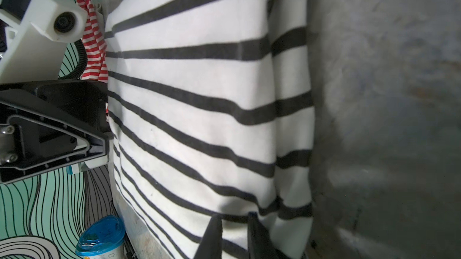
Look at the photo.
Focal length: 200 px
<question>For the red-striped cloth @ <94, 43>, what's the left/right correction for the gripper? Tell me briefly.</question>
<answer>Best guess: 8 in to the left.</answer>
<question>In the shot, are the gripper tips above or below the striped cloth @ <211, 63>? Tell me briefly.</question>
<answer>The gripper tips appear below the striped cloth @ <211, 63> in the shot.</answer>
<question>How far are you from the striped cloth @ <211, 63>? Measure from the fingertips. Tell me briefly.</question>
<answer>Estimated at 3 in.</answer>
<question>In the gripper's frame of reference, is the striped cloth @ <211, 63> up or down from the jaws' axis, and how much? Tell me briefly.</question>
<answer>It's 3 in up in the gripper's frame.</answer>
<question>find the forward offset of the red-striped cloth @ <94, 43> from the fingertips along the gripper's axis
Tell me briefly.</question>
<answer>I'd say 10 in.</answer>
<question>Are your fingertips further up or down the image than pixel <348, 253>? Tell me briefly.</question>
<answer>In the image, the fingertips appear further up.</answer>
